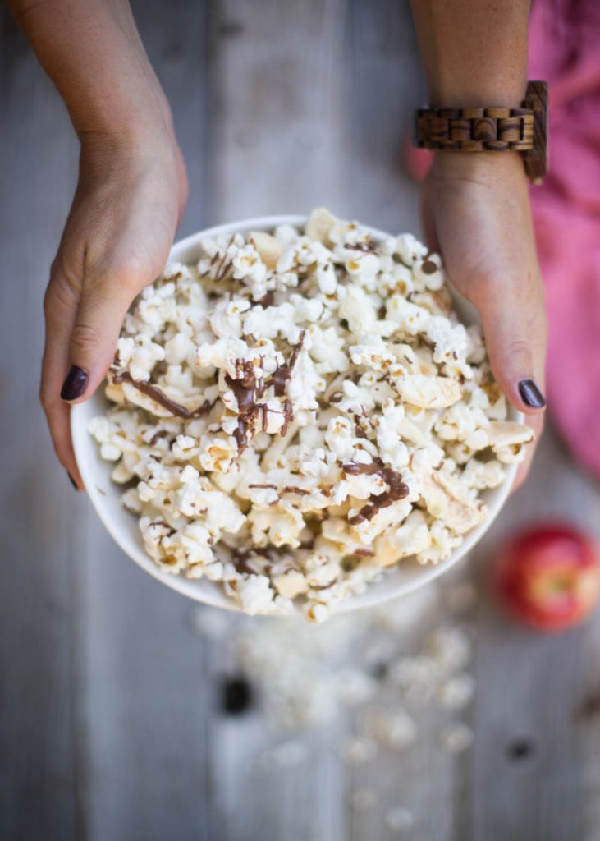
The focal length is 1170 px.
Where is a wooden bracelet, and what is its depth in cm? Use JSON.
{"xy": [492, 129], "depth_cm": 63.5}
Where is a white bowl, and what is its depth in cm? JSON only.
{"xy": [212, 590], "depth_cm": 60.7}
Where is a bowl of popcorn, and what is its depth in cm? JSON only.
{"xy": [296, 420], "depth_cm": 58.0}
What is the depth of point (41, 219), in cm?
80.3
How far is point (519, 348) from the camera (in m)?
0.591
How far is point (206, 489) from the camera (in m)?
0.576
